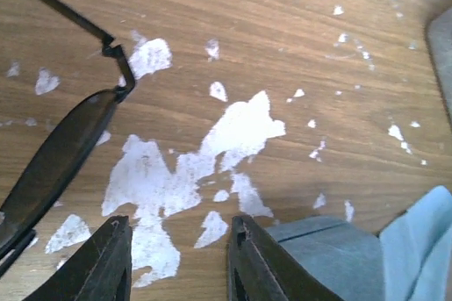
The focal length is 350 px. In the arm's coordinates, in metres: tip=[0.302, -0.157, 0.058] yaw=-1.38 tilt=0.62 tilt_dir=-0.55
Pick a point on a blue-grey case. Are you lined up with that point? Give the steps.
Blue-grey case: pixel (337, 261)
Going straight down, the gripper lands at: (129, 200)
Gap right in the image ≈ 0.077 m
Gap up in the image ≈ -0.026 m
Image right, in the arm's axes = (cos(yaw), sin(yaw)) = (cos(-1.38), sin(-1.38)) = (0.190, -0.982)
Image up, in the arm's axes = (-sin(yaw), cos(yaw)) = (0.982, 0.190)
Move = gap right × image right + gap up × image up = 0.077 × (0.190, -0.982) + (-0.026) × (0.982, 0.190) = (-0.011, -0.081) m
Goal = tip + move = (0.302, -0.157) + (-0.011, -0.081) = (0.291, -0.238) m
Distance to move = √((-0.011)² + (-0.081)²) = 0.082 m
Lined up (within 0.02 m)? 0.082 ≥ 0.02, so no
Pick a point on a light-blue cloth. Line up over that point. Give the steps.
Light-blue cloth: pixel (425, 252)
Going straight down, the gripper lands at: (129, 200)
Gap right in the image ≈ 0.198 m
Gap up in the image ≈ -0.058 m
Image right, in the arm's axes = (cos(yaw), sin(yaw)) = (cos(-1.38), sin(-1.38)) = (0.190, -0.982)
Image up, in the arm's axes = (-sin(yaw), cos(yaw)) = (0.982, 0.190)
Move = gap right × image right + gap up × image up = 0.198 × (0.190, -0.982) + (-0.058) × (0.982, 0.190) = (-0.019, -0.205) m
Goal = tip + move = (0.302, -0.157) + (-0.019, -0.205) = (0.283, -0.362) m
Distance to move = √((-0.019)² + (-0.205)²) = 0.206 m
Lined up before the move (within 0.02 m)? 0.206 ≥ 0.02, so no
